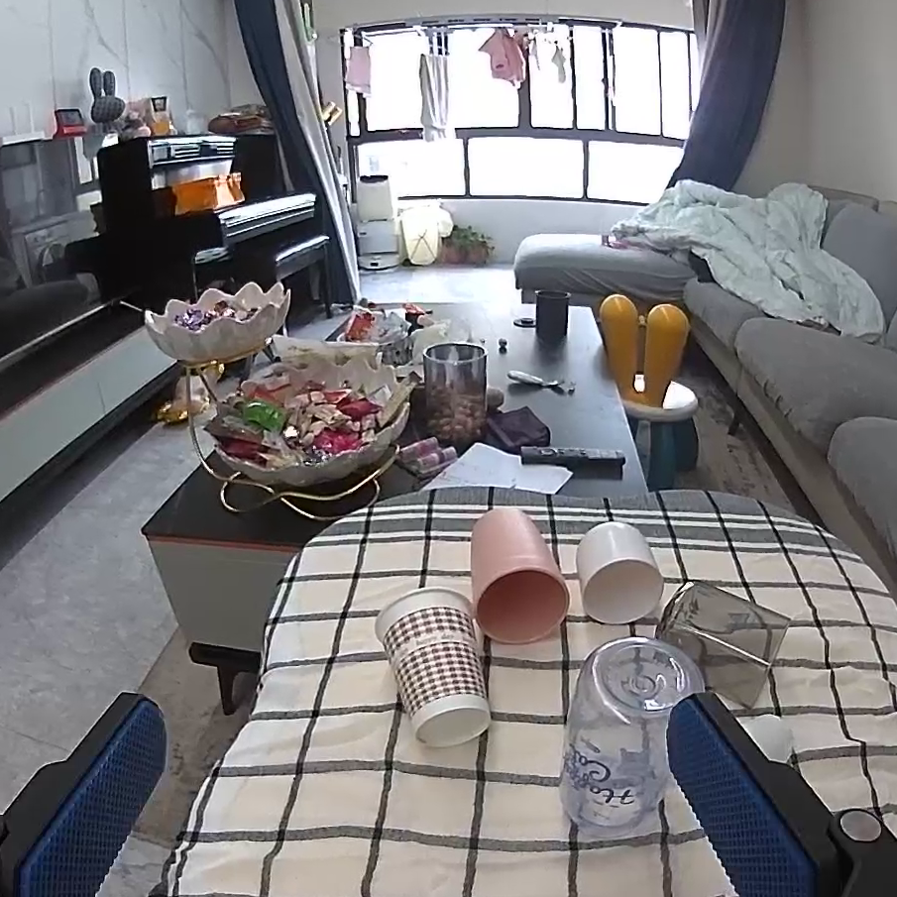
1. Someone wants to drag the white cup seen at [618, 570] to the patterned paper cup seen at [425, 632]. Do they drag it right or left in the picture?
[a] right
[b] left
b
2. For grasp planning: is the width of the patterned paper cup seen at [425, 632] less than 4.9 inches?
[a] No
[b] Yes
b
3. The pink cup seen at [519, 588] needs to end up where the white cup seen at [618, 570] is; how far left/right, up/down and forward/back should it go by the camera's axes?
[a] right: 3.0 inches, up: 0.5 inches, back: 0.5 inches
[b] left: 3.0 inches, up: 0.5 inches, back: 0.5 inches
a
